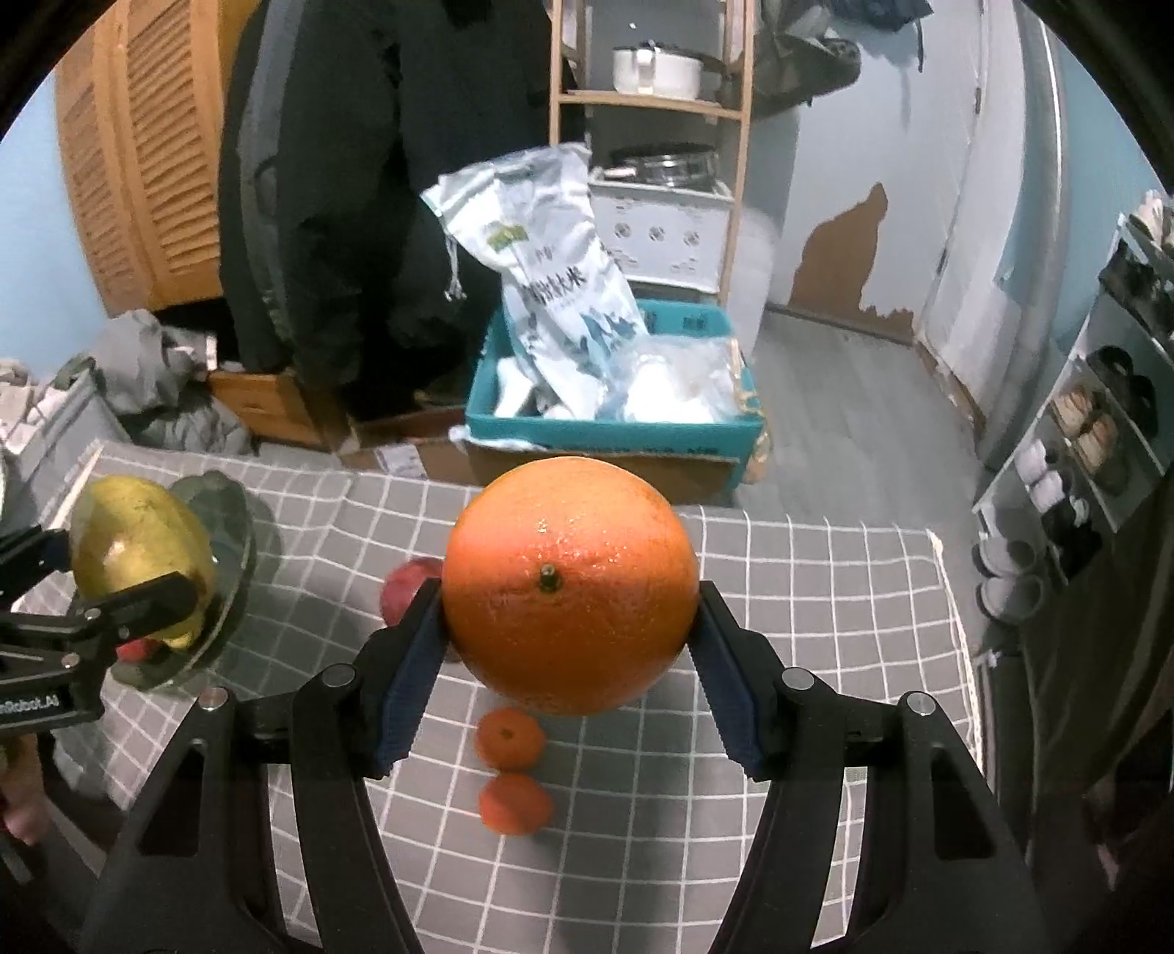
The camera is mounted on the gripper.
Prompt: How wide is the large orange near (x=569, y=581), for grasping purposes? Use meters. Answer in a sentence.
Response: The true width of the large orange near (x=569, y=581) is 0.059 m.

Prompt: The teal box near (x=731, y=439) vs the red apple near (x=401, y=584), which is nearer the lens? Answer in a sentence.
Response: When the teal box near (x=731, y=439) and the red apple near (x=401, y=584) are compared by distance to the camera, the closer is the red apple.

